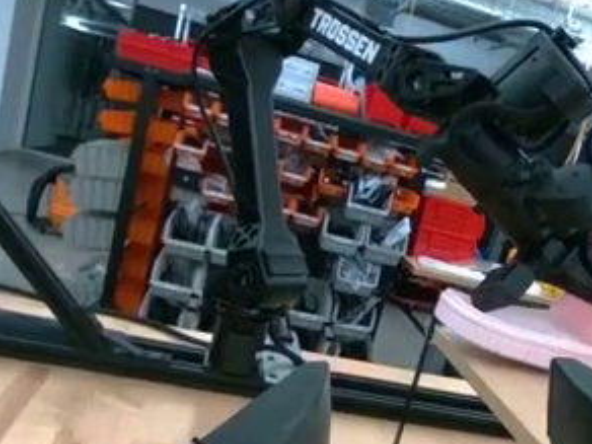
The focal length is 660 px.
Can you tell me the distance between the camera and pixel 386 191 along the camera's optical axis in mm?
2242

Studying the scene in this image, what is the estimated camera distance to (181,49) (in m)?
2.508

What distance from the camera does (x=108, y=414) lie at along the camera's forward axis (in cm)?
59.2

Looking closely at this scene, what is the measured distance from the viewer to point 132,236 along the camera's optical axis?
2505 millimetres

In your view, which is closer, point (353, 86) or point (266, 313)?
point (266, 313)

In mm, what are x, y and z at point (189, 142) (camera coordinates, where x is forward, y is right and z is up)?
(2486, -380, 284)

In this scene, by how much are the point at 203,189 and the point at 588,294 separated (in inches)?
79.16

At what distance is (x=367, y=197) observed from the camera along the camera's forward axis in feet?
7.350

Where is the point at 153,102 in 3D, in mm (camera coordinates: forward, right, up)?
(2509, -513, 432)

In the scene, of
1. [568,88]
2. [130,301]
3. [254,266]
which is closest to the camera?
[568,88]

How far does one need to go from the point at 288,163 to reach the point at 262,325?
1.567 metres

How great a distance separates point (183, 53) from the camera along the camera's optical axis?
8.207 ft

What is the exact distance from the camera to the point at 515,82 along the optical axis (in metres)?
0.517

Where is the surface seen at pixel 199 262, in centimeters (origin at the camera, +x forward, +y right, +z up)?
(241.3, -34.0, -15.0)

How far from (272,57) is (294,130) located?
4.941ft

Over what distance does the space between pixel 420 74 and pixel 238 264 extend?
26.6cm

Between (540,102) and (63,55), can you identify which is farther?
(63,55)

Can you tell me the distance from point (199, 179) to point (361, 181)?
0.616 metres

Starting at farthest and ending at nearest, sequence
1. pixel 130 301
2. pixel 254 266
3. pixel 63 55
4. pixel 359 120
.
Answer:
pixel 63 55
pixel 130 301
pixel 359 120
pixel 254 266

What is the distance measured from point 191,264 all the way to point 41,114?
311.3 centimetres

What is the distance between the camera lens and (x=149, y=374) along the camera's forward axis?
2.219 feet

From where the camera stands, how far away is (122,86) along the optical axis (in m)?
2.602

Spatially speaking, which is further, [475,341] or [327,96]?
[327,96]
